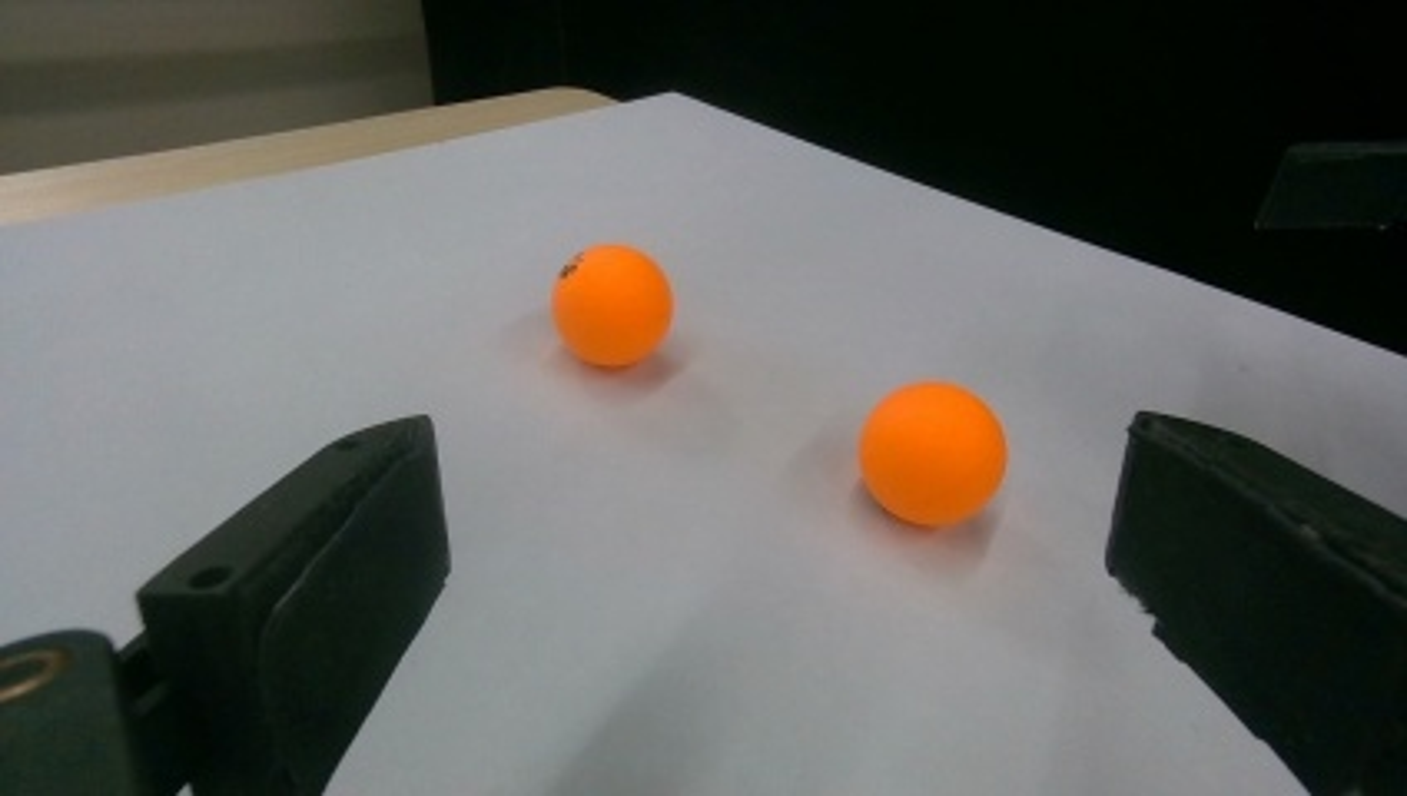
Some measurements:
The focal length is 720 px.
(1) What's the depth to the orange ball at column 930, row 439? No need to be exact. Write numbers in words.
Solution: nineteen centimetres
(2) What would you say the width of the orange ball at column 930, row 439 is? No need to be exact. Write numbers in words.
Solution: four centimetres
